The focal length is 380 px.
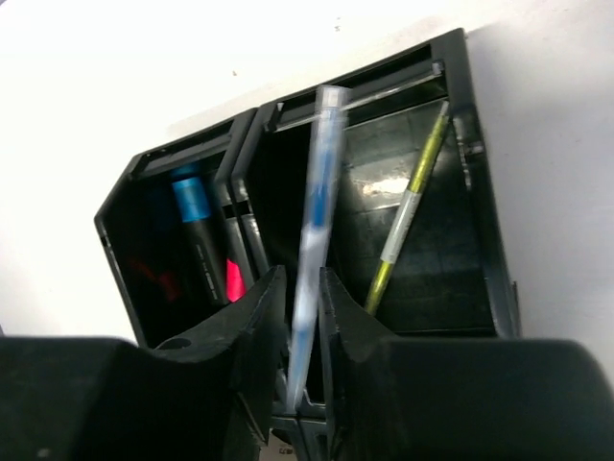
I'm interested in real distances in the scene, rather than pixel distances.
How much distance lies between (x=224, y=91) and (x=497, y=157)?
0.190m

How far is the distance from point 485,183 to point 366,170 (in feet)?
0.343

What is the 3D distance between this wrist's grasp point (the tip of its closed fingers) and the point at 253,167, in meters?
0.078

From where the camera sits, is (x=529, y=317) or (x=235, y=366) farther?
(x=529, y=317)

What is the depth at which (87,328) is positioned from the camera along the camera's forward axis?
424mm

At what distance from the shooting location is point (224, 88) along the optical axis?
0.899ft

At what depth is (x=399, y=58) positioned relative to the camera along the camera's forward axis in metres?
0.187

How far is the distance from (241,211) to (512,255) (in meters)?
0.157

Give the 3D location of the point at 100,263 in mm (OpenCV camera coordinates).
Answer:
(-222, 37, 385)

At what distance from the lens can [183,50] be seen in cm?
28.1

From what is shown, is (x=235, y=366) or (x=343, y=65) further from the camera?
(x=343, y=65)

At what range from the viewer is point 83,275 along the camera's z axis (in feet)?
1.320

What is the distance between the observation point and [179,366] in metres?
0.055

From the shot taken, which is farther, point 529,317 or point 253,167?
point 529,317

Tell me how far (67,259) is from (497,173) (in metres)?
0.428

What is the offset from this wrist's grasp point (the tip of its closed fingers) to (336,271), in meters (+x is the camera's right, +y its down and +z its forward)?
(0.020, 0.011, 0.116)

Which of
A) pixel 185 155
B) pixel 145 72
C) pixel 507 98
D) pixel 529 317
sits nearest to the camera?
pixel 507 98

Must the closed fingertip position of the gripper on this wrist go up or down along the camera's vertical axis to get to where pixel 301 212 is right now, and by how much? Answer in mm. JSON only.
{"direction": "up", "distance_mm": 28}

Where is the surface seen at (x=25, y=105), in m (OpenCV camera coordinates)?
(-0.294, -0.124, 0.377)

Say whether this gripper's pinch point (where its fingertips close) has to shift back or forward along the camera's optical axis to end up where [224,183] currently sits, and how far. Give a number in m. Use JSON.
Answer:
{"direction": "forward", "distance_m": 0.048}

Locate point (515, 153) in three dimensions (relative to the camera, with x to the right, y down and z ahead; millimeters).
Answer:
(110, -41, 205)

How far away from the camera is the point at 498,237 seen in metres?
0.148

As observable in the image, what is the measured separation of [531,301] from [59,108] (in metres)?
0.426

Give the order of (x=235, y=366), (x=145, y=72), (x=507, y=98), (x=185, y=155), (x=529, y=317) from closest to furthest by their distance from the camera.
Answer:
(x=235, y=366)
(x=507, y=98)
(x=529, y=317)
(x=185, y=155)
(x=145, y=72)

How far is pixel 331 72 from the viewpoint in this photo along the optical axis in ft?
0.782

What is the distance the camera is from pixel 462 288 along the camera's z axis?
9.16 inches

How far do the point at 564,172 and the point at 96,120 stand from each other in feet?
1.202
